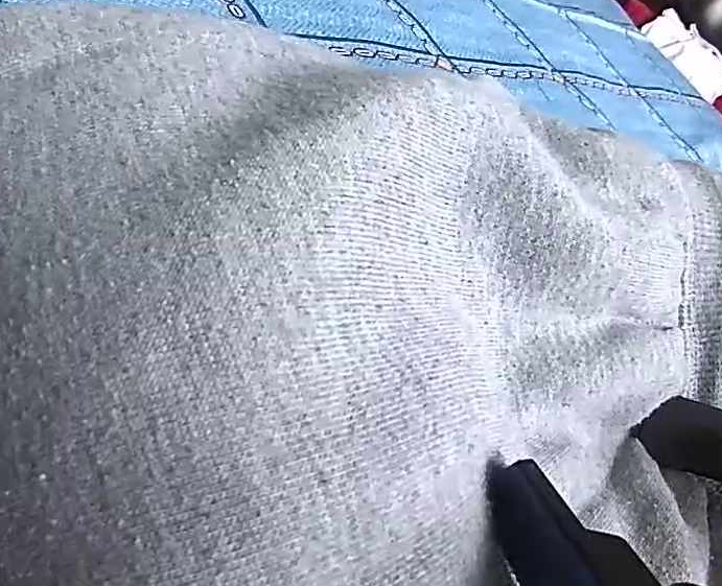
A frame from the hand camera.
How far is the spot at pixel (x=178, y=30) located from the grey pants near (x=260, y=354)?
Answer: Approx. 7.0cm
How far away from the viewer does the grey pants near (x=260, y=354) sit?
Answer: Approx. 8.1cm
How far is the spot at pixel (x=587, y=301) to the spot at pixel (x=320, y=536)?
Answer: Approx. 9.2cm
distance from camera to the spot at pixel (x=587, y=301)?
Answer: Approx. 14.2cm
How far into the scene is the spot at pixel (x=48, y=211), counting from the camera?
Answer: Approx. 8.3cm
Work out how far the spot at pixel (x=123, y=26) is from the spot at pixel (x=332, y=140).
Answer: Approx. 4.9cm
